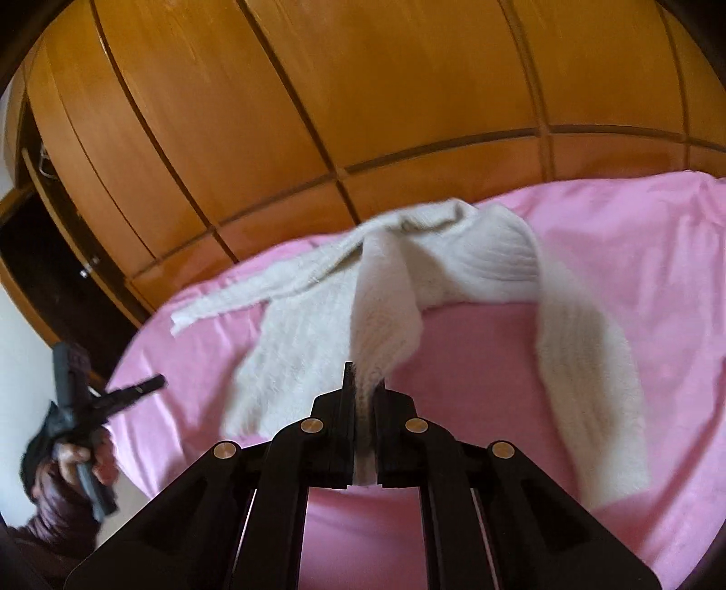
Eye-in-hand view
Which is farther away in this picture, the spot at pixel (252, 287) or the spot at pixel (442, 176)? the spot at pixel (252, 287)
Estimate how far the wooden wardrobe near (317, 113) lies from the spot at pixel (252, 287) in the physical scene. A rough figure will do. 36 cm
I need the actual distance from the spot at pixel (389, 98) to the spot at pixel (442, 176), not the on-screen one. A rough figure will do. 18 cm
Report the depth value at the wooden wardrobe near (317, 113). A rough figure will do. 42 cm
